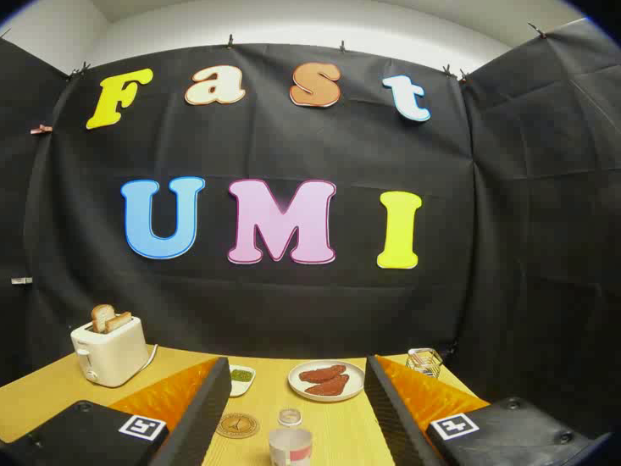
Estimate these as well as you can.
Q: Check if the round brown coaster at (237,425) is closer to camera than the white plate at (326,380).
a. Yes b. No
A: a
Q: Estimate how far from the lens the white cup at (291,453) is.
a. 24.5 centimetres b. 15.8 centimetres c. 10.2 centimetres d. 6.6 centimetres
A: a
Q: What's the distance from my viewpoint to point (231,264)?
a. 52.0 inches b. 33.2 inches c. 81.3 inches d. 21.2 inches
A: b
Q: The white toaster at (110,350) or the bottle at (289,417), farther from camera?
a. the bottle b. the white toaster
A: b
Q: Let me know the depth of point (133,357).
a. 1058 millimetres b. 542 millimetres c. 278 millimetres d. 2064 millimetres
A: b
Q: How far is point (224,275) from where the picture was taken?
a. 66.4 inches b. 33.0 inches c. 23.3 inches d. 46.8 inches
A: b
